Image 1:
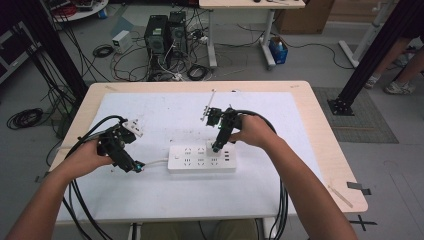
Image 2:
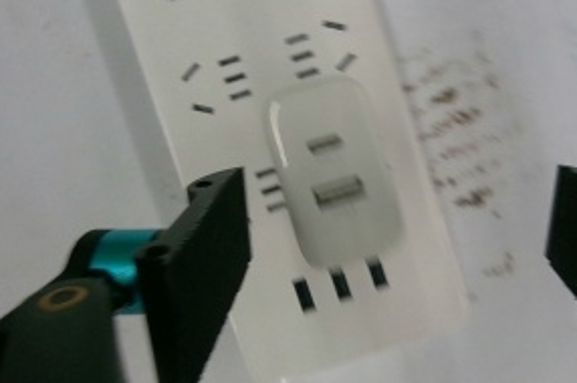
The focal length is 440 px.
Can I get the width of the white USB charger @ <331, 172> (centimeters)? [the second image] 3.9 cm
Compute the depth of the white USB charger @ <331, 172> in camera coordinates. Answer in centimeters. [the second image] 15.8 cm
